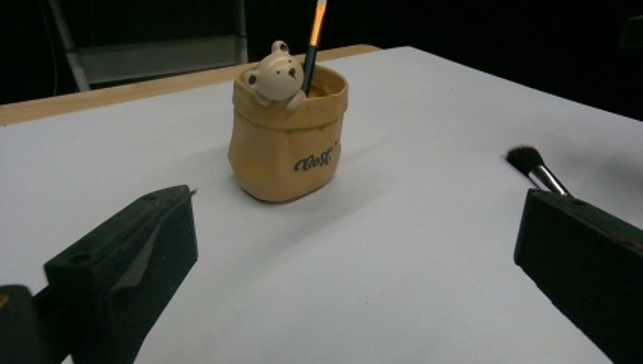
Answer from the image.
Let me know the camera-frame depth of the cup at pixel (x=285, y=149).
20.8 cm

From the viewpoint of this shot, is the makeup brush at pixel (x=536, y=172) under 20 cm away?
no

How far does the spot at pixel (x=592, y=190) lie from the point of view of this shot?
28.9 cm

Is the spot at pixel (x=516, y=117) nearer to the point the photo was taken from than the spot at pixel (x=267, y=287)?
no

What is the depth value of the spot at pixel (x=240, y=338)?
15.7 cm

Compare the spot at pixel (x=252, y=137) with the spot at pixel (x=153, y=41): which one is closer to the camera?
the spot at pixel (x=252, y=137)

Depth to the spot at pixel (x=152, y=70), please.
155.3 cm

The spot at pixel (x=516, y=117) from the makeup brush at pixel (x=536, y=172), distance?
14.6 cm

